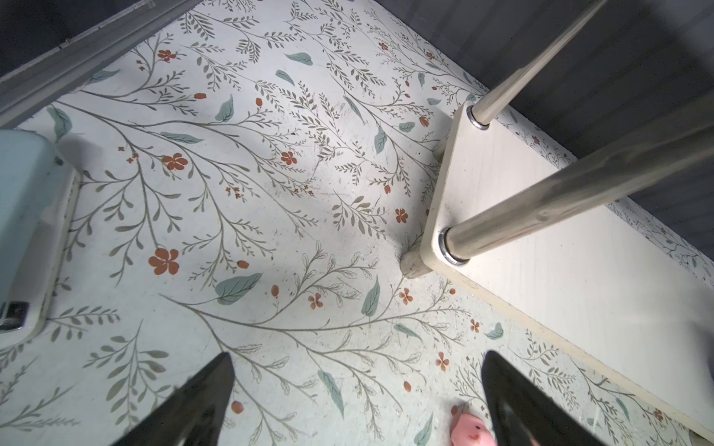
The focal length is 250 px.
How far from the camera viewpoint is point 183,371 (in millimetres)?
158

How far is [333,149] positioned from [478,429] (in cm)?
26.4

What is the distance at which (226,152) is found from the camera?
21.9 centimetres

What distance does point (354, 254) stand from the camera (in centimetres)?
23.3

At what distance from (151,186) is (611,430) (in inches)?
20.02

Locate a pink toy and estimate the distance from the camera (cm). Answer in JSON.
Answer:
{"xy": [469, 430], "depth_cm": 19.7}

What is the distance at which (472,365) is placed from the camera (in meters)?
0.240

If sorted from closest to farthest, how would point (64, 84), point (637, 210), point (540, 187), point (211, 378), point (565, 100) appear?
point (211, 378), point (540, 187), point (64, 84), point (565, 100), point (637, 210)

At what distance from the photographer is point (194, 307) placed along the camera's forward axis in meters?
0.172

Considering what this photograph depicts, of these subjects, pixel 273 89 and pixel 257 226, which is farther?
pixel 273 89

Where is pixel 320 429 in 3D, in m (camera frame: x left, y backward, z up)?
(0.026, -0.175, -0.135)

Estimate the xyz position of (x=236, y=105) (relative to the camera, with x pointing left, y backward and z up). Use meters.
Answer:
(0.116, -0.240, 0.105)

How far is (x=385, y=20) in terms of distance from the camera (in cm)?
39.8

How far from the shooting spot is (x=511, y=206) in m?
0.144

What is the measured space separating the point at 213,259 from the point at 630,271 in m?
0.434

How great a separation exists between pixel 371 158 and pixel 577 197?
0.644 ft

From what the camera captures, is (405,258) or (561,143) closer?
(405,258)

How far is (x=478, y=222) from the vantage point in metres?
0.166
